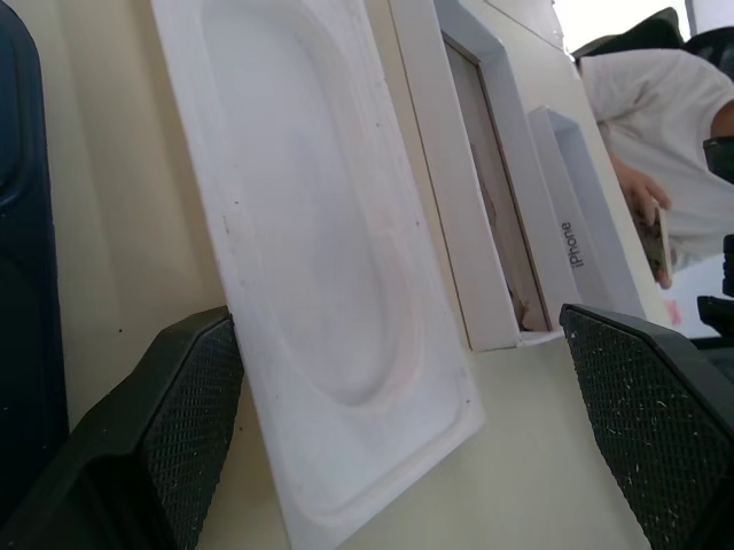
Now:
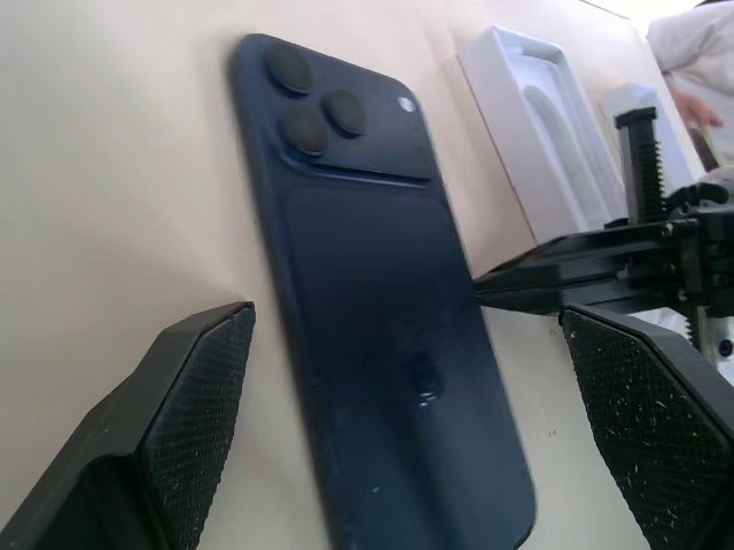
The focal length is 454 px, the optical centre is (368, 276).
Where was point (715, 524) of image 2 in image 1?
on the gripper
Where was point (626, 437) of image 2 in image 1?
on the gripper
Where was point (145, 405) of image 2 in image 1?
on the gripper
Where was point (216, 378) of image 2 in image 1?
on the gripper
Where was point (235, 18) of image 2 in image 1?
out of view
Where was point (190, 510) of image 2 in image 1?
on the gripper
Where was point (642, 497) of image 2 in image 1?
on the gripper
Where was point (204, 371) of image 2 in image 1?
on the gripper
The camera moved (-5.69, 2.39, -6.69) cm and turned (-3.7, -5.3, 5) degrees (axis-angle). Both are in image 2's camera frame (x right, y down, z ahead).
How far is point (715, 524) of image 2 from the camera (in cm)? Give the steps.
In image 1: it moves with the camera, so can't triangulate
Estimated depth ≈ 6.0 cm
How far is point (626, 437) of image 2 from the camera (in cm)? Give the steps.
In image 1: it moves with the camera, so can't triangulate
Estimated depth ≈ 7.7 cm
